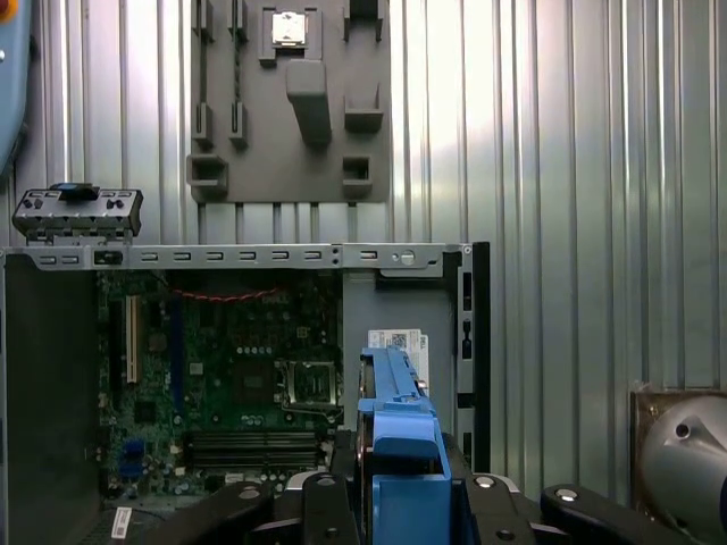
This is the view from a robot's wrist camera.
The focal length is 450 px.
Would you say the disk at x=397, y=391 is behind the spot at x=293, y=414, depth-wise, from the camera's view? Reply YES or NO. NO
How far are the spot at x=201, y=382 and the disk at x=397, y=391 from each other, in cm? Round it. Around 35 cm
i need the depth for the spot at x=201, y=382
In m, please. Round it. Around 0.46 m
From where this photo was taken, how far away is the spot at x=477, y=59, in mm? Around 484 mm
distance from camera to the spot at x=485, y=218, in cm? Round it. Around 48 cm
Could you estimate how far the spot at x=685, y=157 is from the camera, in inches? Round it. Around 19 in
